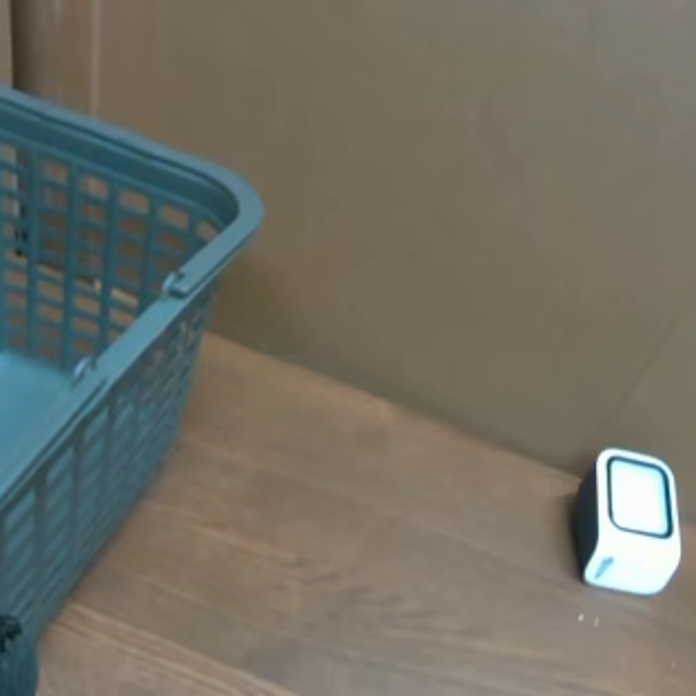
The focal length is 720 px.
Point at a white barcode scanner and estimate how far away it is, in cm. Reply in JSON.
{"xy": [626, 502], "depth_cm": 71.7}
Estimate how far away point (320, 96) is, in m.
0.678
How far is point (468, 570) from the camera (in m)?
0.694
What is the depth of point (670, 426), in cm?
78.1
